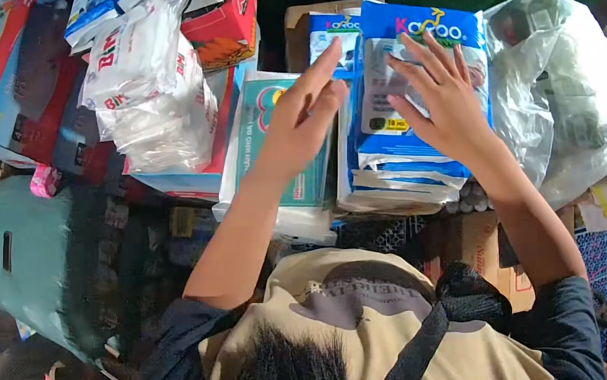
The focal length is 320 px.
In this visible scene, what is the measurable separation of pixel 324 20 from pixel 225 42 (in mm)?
304

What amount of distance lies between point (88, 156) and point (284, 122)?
2.922ft

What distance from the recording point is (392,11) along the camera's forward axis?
35.3 cm

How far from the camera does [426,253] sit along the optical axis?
3.989 ft

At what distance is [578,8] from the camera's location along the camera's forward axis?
0.43 metres

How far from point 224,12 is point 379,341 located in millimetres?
575

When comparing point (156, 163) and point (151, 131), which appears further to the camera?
point (156, 163)

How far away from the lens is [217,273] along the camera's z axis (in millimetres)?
352

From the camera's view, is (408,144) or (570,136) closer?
(408,144)

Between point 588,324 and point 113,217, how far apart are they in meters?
1.16

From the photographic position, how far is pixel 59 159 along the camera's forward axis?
74.8 centimetres

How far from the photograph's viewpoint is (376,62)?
0.36m

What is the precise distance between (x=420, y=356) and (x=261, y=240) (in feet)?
0.68

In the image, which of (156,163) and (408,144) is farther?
(156,163)

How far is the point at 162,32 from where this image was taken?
16.86 inches

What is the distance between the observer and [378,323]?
26.5 centimetres

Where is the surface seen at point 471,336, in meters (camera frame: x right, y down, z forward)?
(0.148, 0.139, 0.236)

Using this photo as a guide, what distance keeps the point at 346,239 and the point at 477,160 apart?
110.2 centimetres

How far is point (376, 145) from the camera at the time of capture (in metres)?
0.39

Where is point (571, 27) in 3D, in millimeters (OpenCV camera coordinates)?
(596, -345, 443)

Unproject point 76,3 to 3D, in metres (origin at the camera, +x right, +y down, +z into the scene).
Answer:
(-0.517, -0.384, 0.472)
